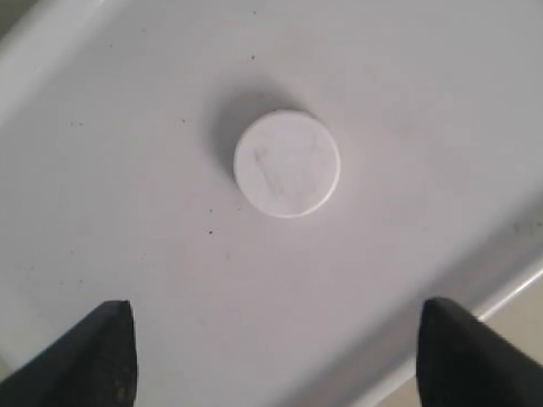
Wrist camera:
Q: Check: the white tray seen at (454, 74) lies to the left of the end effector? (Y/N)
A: N
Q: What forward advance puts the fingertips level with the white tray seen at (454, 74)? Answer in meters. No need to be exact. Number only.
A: 0.11
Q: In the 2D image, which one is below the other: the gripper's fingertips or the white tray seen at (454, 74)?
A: the gripper's fingertips
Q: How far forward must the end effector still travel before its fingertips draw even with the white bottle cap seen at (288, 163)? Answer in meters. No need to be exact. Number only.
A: 0.10
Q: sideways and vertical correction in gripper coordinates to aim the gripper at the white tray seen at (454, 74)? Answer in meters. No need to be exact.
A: right 0.07, up 0.04
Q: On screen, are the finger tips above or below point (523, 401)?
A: above
